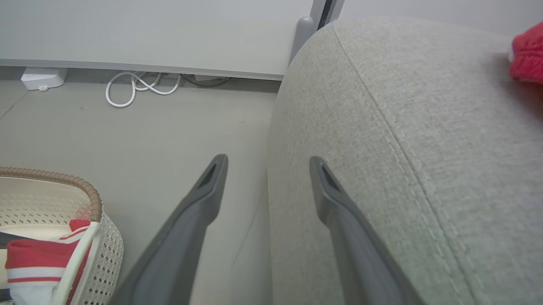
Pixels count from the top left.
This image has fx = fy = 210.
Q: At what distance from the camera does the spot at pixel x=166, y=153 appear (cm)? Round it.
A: 48
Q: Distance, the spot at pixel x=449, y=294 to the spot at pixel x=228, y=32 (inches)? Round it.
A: 23
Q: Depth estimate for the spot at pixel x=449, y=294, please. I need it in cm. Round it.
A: 7
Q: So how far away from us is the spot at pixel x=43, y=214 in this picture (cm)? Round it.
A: 31
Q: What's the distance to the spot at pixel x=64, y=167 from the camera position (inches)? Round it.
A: 17
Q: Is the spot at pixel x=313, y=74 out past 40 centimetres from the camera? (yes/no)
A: No
